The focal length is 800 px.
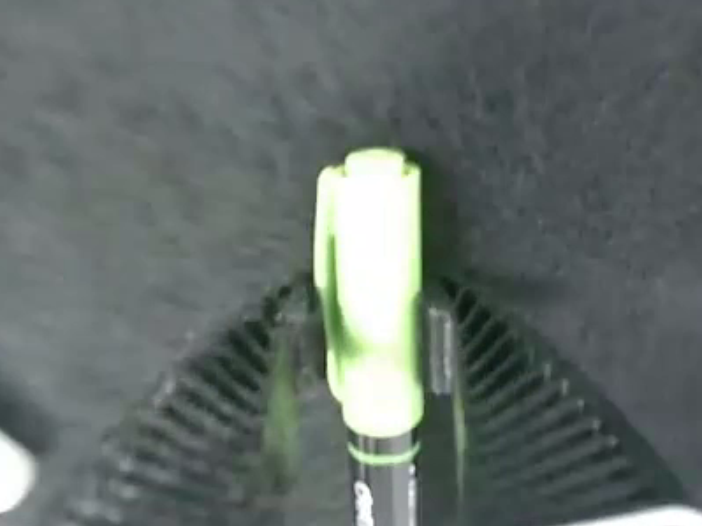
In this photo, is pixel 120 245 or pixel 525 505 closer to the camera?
pixel 525 505

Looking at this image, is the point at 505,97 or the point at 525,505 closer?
the point at 525,505

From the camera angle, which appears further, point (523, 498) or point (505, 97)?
point (505, 97)

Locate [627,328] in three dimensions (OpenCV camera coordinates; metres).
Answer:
(0.045, 0.011, 0.129)

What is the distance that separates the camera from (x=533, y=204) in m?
0.121

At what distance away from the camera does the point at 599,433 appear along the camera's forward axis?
9.4 centimetres

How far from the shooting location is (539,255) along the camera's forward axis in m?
0.125

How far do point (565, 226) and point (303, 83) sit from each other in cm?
4.6

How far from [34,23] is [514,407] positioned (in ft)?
0.277

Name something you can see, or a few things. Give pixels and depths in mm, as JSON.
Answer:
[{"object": "green-capped pen", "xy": [368, 219], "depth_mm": 114}]

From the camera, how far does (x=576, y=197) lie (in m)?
0.120

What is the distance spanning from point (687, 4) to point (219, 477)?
0.282ft

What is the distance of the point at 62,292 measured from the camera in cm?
13.6

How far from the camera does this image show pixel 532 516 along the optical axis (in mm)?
88

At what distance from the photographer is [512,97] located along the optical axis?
11.3 cm

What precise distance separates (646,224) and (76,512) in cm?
8.7

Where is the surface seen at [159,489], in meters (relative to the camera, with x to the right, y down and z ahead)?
(-0.021, 0.025, 0.094)

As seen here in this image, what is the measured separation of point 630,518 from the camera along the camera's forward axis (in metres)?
0.082
